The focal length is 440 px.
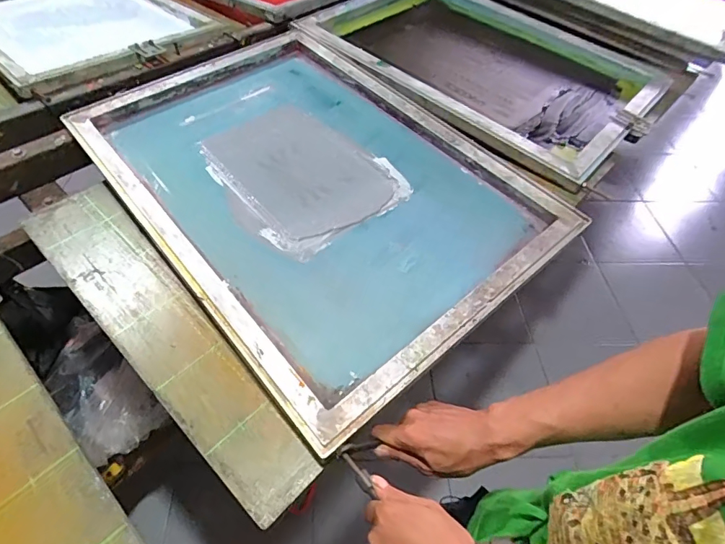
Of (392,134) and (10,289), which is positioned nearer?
(392,134)

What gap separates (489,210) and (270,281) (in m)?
0.380

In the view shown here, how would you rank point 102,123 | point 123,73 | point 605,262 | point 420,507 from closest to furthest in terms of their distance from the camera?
1. point 420,507
2. point 102,123
3. point 123,73
4. point 605,262

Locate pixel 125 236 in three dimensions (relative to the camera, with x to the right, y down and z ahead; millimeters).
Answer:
(-383, -58, 699)

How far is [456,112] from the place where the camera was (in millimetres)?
913

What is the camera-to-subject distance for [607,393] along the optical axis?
1.474 ft

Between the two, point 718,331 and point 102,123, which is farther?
point 102,123

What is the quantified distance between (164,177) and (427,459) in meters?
0.596

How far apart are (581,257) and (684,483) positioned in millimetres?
2009

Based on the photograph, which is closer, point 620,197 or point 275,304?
point 275,304

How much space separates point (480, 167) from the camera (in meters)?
0.760

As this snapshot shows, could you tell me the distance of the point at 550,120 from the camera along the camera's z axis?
966 millimetres

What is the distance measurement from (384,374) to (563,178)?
0.547 metres

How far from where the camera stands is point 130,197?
66.9 centimetres

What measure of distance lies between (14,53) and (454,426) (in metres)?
1.328

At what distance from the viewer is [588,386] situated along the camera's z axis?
46.3 centimetres

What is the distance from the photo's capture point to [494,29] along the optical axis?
4.352 feet

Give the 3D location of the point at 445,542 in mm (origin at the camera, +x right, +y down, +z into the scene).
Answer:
(70, 229, 385)

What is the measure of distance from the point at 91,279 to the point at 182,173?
0.231 metres

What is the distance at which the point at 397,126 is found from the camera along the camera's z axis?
839 mm

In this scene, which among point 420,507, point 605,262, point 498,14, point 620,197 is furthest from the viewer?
point 620,197

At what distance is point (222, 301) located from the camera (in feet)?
1.867

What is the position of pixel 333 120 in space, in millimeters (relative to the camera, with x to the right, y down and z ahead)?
(-56, -288, 835)
